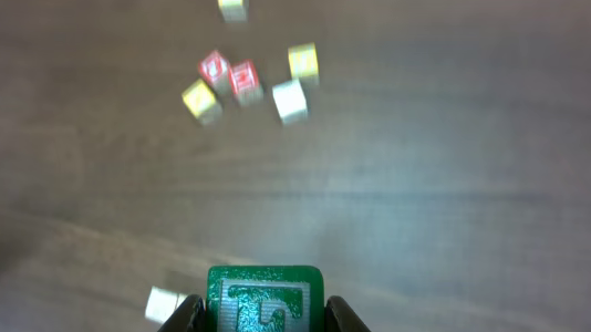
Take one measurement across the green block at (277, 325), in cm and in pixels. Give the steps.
Actual size ≈ 2.8 cm
Edge pixels: (207, 325), (322, 325)
Size in the image = 322 − 207 = 115 px
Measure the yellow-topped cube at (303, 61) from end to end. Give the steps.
Actual size ≈ 3.9 cm
Edge pixels: (301, 46), (306, 82)
Size in the image = √((306 − 301)² + (82 − 46)²) = 36 px
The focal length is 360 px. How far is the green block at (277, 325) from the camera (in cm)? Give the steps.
Distance from the camera = focal length × actual size / size in the image = 360 × 2.8 / 115 = 8.8 cm
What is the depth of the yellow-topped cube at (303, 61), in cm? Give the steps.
Distance from the camera = focal length × actual size / size in the image = 360 × 3.9 / 36 = 39.0 cm
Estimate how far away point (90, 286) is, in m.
0.424
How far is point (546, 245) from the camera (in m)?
0.339
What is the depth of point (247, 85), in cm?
39.5
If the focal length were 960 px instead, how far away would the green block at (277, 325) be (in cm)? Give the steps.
Distance from the camera = focal length × actual size / size in the image = 960 × 2.8 / 115 = 23.4 cm
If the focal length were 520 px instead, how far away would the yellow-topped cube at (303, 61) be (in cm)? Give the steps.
Distance from the camera = focal length × actual size / size in the image = 520 × 3.9 / 36 = 56.3 cm
